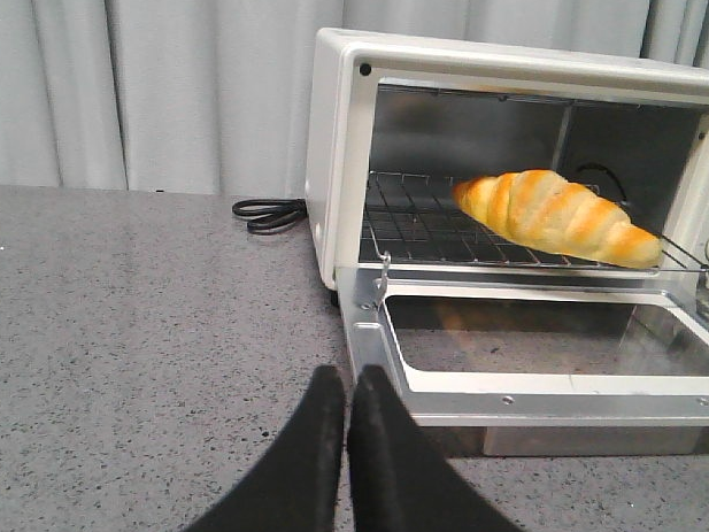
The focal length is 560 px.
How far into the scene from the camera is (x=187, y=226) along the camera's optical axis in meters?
0.584

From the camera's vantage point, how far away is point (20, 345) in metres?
0.379

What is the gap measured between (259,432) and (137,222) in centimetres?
33.6

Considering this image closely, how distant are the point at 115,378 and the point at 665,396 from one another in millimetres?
332

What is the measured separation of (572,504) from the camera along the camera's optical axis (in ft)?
0.994

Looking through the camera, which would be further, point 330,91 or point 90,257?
point 90,257

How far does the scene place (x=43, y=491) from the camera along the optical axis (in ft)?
0.912

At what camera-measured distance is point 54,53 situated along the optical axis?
0.596m

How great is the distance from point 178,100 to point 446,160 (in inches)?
12.08

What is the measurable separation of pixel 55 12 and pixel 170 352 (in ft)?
1.369

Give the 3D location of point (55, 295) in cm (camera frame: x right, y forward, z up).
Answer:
(-22.9, 43.8, -2.3)

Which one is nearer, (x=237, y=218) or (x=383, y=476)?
(x=383, y=476)

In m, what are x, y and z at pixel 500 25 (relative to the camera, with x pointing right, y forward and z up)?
(0.172, 0.665, 0.284)

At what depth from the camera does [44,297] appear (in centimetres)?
43.6

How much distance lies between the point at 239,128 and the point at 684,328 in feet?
1.636

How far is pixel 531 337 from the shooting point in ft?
1.482

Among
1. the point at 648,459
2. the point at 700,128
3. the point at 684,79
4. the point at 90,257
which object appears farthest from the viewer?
the point at 90,257

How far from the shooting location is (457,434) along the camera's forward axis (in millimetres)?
324

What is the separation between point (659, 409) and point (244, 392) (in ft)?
0.798

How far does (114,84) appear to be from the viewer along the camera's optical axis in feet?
2.042

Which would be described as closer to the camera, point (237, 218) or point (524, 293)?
point (524, 293)

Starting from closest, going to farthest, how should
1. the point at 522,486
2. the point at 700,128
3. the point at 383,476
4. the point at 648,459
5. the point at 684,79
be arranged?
the point at 383,476, the point at 522,486, the point at 648,459, the point at 684,79, the point at 700,128

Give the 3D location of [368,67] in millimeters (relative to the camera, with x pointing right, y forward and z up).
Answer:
(9, 371, 131)
